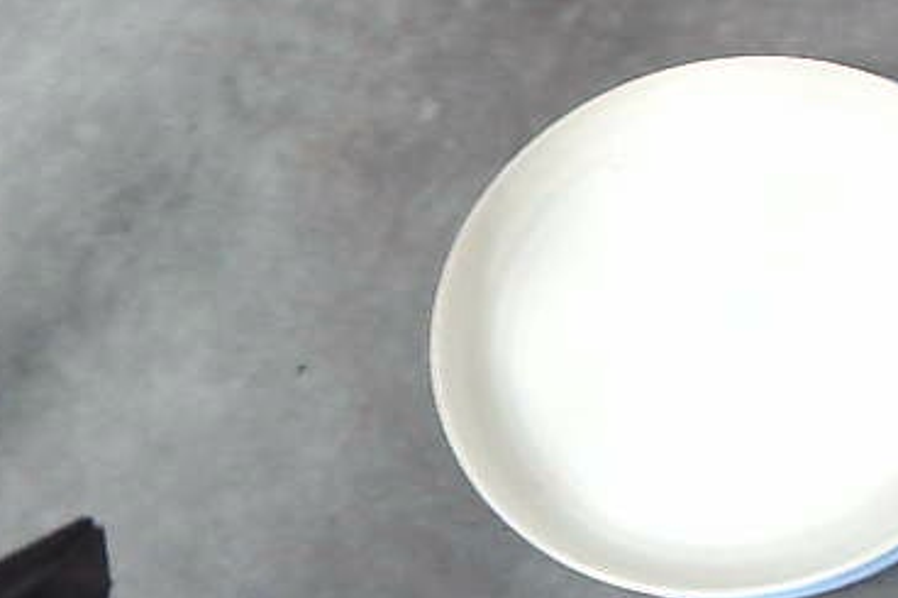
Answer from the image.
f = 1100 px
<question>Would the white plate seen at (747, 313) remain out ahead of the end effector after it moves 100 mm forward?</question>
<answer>Yes.</answer>
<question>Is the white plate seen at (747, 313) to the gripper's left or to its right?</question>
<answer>Right, as far as I can tell.</answer>
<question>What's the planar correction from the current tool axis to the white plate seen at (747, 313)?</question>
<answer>It's 85 mm right and 80 mm down in the gripper's frame.</answer>
